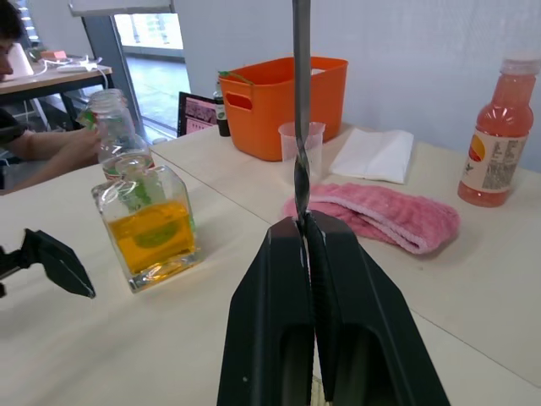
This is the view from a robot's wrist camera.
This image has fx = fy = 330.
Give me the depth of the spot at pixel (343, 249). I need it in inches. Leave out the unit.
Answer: 2.8
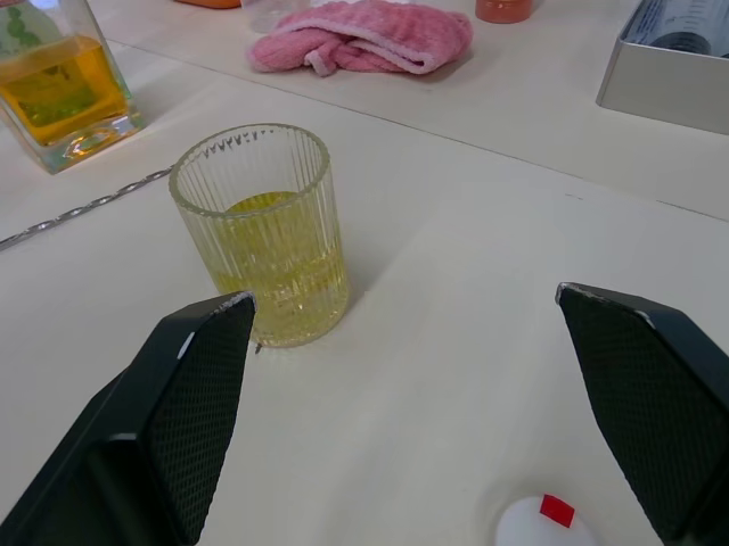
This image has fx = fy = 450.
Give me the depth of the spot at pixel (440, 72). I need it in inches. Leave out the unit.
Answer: 17.1
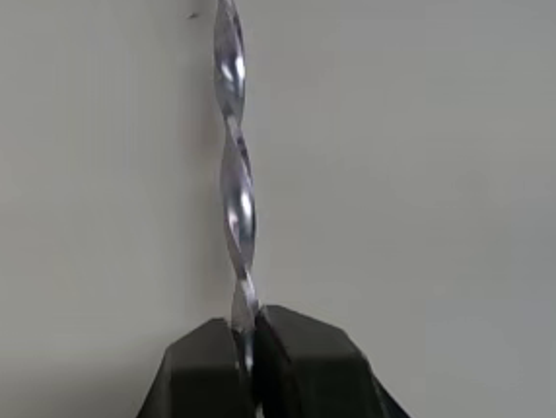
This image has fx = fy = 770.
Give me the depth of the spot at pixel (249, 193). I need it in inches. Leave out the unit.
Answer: 4.4
